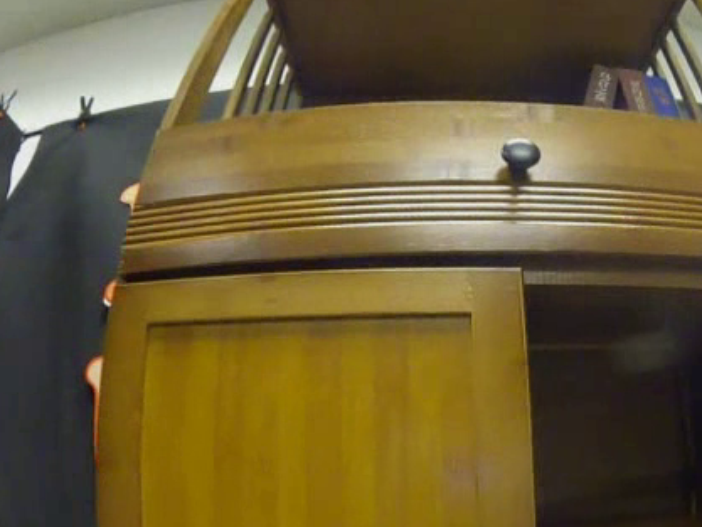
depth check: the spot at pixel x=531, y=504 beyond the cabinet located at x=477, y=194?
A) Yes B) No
B)
